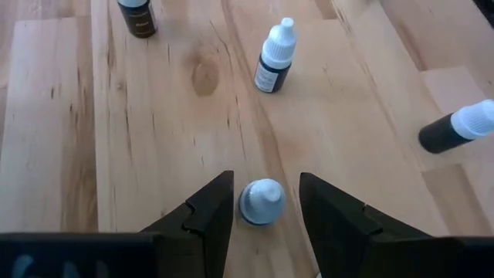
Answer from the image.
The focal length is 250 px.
Prompt: If the bottle at pixel [279, 46] shifted slightly left in the frame, would the horizontal distance between the bottle at pixel [279, 46] and the white cap at pixel [472, 120] shrink?
Options: no | yes
Response: no

Prompt: To slide the white cap at pixel [472, 120] away from the bottle at pixel [279, 46], which way do I push it, left or right, from the camera's view?
Options: right | left
Response: right

